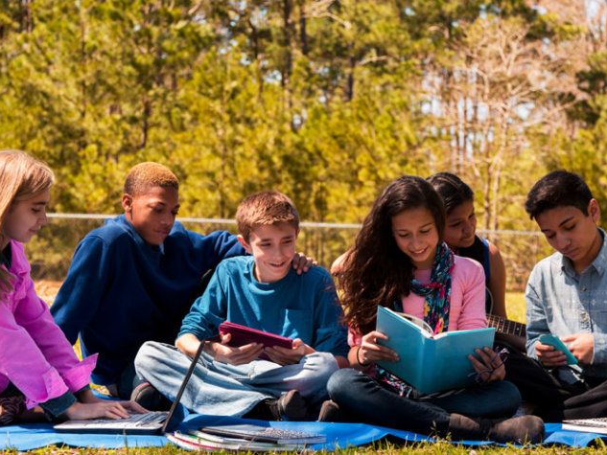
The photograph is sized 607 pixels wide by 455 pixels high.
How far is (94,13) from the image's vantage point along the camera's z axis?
47.2 ft

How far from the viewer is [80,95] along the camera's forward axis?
14458mm

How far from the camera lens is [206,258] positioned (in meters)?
4.46

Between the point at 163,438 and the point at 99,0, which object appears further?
the point at 99,0

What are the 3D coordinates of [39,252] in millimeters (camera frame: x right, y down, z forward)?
(-3834, 362, 11163)

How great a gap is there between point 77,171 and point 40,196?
11.8 m

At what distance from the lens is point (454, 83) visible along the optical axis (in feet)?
65.9

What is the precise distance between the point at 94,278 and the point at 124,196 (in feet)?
1.62

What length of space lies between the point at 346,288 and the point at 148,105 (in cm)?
1236

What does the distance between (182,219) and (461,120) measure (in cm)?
895

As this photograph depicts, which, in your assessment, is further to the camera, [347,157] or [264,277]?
[347,157]

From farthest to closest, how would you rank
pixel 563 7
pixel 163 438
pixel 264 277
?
1. pixel 563 7
2. pixel 264 277
3. pixel 163 438

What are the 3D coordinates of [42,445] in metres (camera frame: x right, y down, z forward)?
(-1.06, 0.89, 3.13)

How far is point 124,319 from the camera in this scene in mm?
4121

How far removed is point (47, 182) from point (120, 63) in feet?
37.9

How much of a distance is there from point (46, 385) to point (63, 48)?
39.9 ft

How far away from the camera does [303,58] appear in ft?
61.0

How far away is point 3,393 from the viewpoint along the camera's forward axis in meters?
3.46

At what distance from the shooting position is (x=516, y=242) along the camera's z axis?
12.8 m

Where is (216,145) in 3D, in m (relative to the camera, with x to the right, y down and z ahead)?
(-1.65, -1.56, 14.52)

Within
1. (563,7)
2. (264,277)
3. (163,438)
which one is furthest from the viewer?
(563,7)

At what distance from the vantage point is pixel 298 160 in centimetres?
1570

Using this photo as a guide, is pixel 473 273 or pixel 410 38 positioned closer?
pixel 473 273
